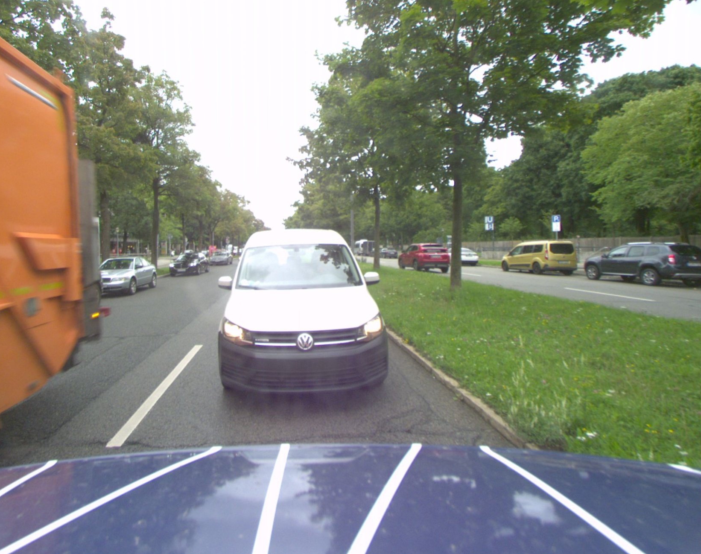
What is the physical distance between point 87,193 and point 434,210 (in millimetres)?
67094

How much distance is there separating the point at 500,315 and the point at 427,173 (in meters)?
4.03

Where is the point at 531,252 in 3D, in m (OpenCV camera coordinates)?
(9.63, -1.44, 23.51)

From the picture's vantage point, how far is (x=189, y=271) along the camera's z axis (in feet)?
73.3

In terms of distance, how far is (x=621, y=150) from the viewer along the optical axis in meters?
36.0

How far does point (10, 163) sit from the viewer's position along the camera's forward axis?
257 centimetres

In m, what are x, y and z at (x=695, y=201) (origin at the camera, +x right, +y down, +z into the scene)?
(25.51, -5.92, 34.18)

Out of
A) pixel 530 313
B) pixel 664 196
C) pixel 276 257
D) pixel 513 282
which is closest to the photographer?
pixel 276 257

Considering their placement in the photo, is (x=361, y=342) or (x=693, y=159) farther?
(x=693, y=159)

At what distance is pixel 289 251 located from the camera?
5071mm

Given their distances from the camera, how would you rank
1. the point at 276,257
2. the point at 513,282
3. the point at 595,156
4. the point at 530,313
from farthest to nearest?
the point at 595,156, the point at 513,282, the point at 530,313, the point at 276,257

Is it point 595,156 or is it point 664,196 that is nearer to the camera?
point 664,196

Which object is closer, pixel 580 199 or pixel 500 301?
pixel 500 301

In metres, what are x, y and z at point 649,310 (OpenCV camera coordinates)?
(6.99, 0.74, 10.83)

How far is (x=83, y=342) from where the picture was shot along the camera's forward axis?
3.50 m

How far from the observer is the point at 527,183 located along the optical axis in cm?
5843

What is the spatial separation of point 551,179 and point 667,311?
5241 cm

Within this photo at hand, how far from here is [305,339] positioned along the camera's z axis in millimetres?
3644

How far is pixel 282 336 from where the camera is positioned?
12.0ft

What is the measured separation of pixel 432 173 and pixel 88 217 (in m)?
8.44

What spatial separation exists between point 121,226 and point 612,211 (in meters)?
55.2

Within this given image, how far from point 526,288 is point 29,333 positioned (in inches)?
609

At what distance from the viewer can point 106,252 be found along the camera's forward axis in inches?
660
